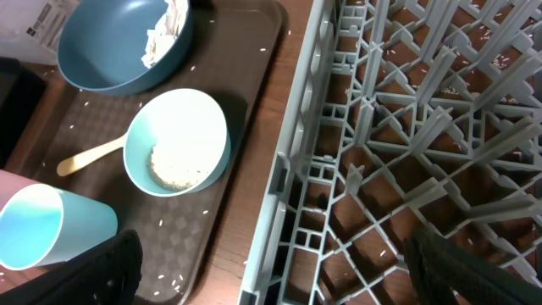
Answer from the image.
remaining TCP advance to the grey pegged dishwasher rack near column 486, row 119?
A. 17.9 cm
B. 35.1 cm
A
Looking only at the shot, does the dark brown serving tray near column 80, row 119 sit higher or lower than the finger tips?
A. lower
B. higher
B
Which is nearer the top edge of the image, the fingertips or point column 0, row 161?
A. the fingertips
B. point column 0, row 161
B
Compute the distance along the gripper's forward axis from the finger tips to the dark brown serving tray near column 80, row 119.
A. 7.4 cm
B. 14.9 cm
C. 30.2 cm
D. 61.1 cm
C
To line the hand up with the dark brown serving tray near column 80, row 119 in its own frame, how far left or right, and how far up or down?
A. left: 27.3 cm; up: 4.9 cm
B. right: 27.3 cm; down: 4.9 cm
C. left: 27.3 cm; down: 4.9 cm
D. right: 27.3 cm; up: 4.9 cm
C
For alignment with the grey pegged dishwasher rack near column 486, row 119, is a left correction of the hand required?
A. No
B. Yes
A
